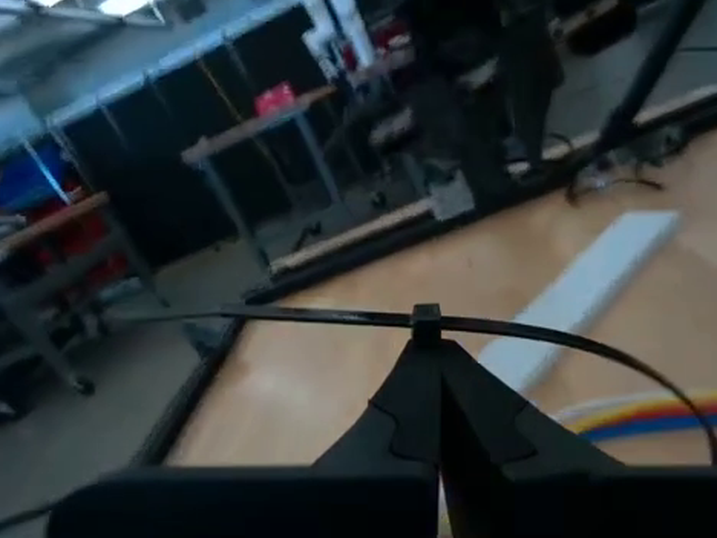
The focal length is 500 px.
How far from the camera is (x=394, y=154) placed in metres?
0.35

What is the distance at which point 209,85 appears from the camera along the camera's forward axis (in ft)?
12.54

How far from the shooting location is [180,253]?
4.29m

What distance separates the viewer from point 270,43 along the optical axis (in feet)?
12.15

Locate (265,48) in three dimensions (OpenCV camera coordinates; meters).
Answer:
(-0.671, -1.621, 3.717)

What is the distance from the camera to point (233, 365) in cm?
56.0

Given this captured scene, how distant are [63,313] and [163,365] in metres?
1.17

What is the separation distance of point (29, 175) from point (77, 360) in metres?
1.52

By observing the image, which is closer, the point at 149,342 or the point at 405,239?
the point at 405,239

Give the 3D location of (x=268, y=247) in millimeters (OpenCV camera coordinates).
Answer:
(-636, -154, 3646)

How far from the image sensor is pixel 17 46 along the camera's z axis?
399.4 cm

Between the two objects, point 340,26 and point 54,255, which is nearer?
point 340,26

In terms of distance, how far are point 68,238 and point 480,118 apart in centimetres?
414.2

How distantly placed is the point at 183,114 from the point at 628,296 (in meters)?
4.04

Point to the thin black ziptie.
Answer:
(285, 314)

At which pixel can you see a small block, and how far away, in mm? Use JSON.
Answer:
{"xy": [425, 316], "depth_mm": 106}

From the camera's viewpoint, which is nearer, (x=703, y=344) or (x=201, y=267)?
(x=703, y=344)

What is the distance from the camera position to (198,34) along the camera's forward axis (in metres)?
3.92

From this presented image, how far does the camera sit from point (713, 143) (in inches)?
20.35
